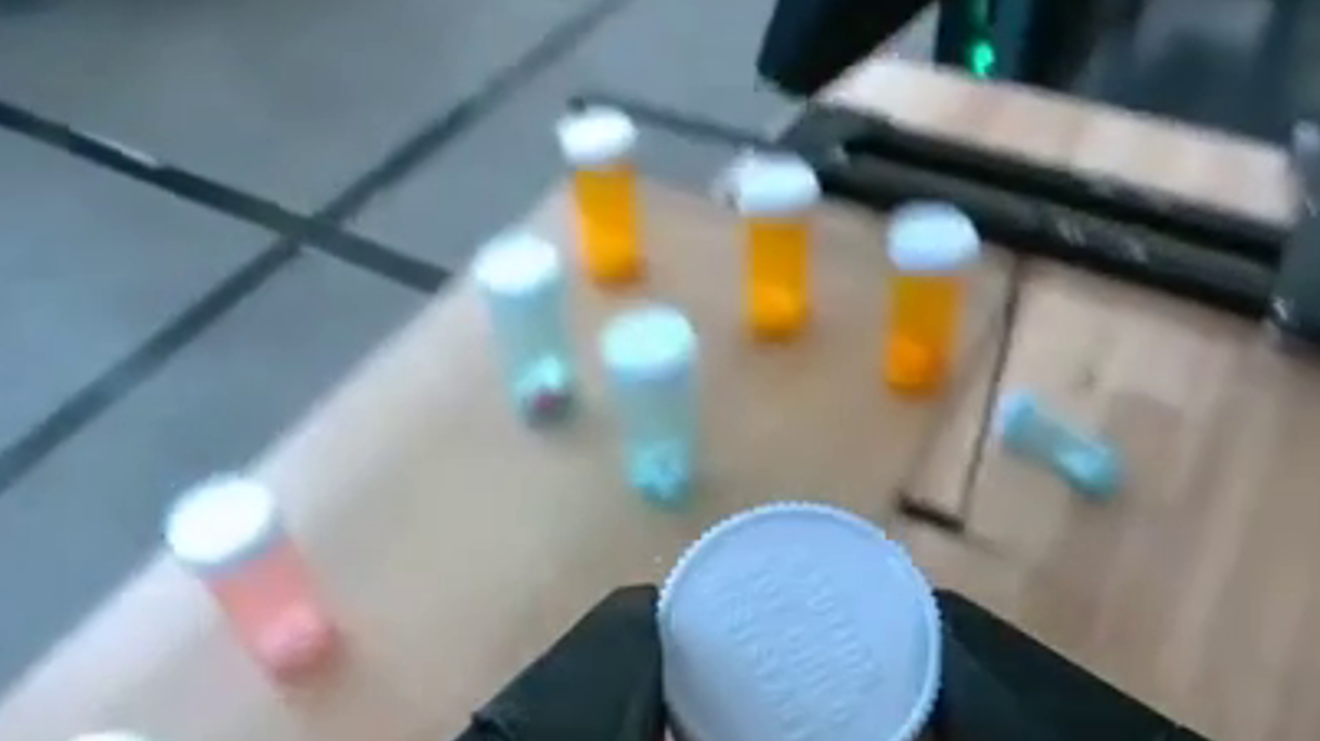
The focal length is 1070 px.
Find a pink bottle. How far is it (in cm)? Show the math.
Pixel: (258, 577)
Opposite edges: (215, 598), (300, 556)
Size in the image = √((300 − 215)² + (598 − 556)²) = 95 px
Actual size ≈ 2.3 cm
Distance = focal length × actual size / size in the image = 1070 × 2.3 / 95 = 25.9 cm
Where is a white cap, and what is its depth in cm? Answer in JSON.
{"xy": [801, 647], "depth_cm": 9.5}
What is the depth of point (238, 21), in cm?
276.1
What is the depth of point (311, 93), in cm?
250.1
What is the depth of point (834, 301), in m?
0.405
